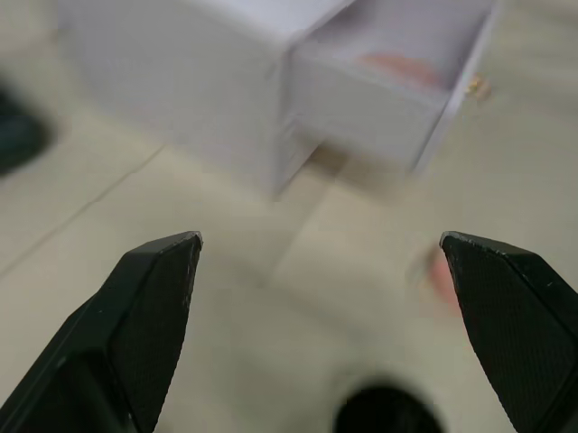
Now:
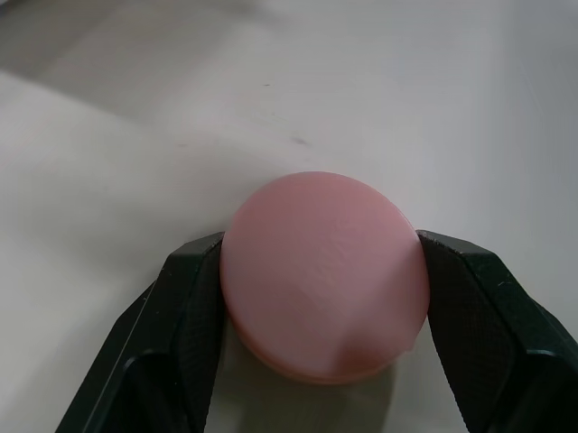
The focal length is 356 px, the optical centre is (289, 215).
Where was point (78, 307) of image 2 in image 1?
[378, 274]
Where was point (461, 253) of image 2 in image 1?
on the gripper
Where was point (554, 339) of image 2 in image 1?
on the gripper
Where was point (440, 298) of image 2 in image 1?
on the gripper
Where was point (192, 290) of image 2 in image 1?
on the gripper
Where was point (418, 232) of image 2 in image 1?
on the gripper
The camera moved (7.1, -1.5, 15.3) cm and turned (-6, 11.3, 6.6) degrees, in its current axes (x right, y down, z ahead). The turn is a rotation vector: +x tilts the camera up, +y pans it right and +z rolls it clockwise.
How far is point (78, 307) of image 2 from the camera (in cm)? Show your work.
In image 1: (378, 274)
Lens distortion: small
With the camera's turn undone = (378, 274) rotated by (6, -11.3, -6.6) degrees = (309, 229)
Shift in x = 309 − 78 = 231 px
Pixels from centre = 309 − 289 = 20 px
Depth = (focal length × move right − pixels from centre × move ahead) ÷ shift = (356 × 7.1 − 20 × 15.3) ÷ 231 = (2527.6 − 306) ÷ 231 = 2221.6 ÷ 231 = 9.6 cm
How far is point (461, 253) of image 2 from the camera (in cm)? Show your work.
In image 1: it moves with the camera, so can't triangulate
Depth ≈ 7.4 cm
